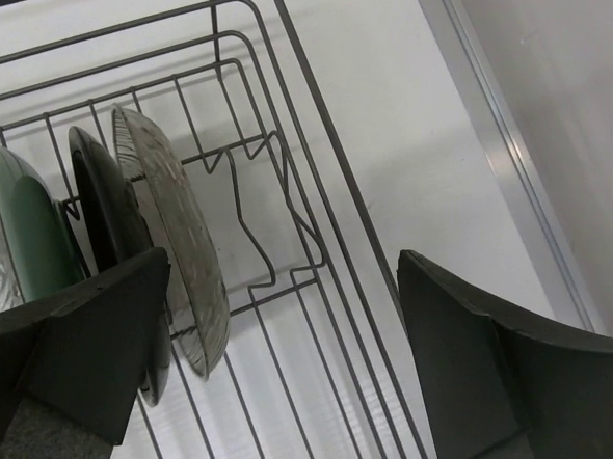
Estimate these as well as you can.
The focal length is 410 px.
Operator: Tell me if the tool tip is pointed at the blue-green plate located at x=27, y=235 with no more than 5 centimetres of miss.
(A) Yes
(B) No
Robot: B
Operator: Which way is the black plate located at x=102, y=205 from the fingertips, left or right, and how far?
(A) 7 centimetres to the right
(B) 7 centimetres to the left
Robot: B
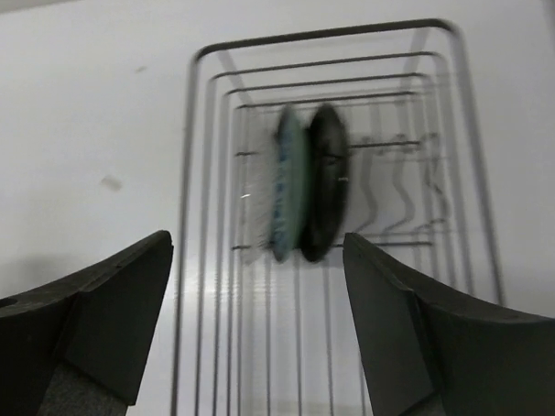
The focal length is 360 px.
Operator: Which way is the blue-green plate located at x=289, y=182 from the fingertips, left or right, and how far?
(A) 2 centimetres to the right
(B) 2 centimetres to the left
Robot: A
